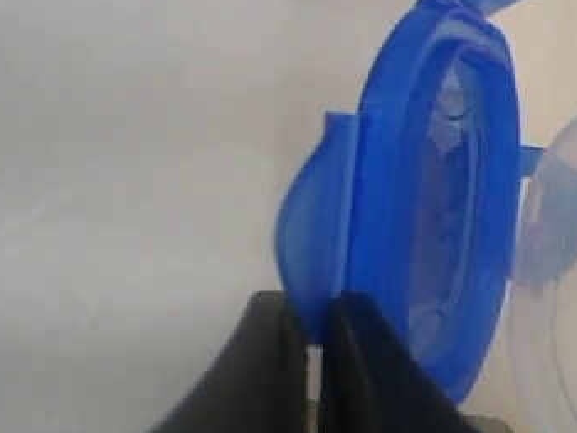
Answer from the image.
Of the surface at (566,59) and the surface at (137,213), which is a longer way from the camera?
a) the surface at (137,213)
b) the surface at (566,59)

a

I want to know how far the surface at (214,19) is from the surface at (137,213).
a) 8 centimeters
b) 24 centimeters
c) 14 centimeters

c

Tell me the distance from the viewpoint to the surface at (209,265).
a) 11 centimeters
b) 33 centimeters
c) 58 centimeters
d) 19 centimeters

c

